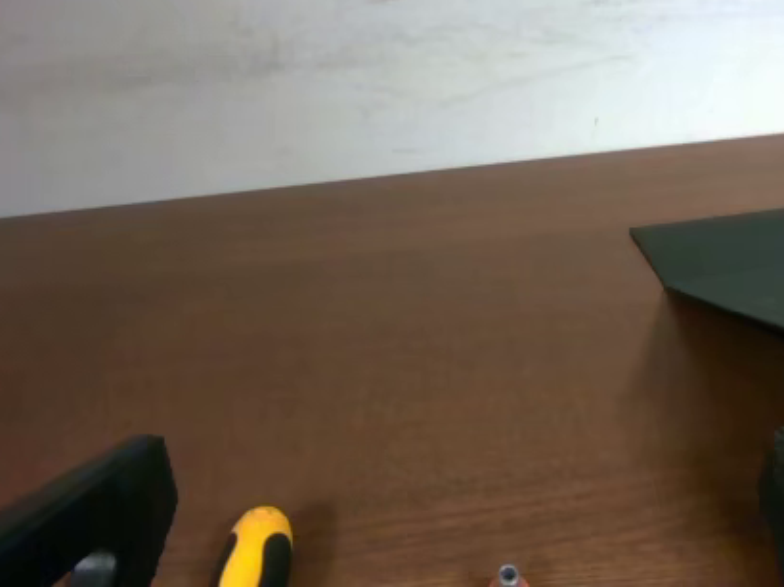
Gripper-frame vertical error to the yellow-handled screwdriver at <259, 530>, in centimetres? 14.1 cm down
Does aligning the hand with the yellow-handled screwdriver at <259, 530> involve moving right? no
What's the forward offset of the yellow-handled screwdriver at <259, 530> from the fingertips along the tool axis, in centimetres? 10.2 cm
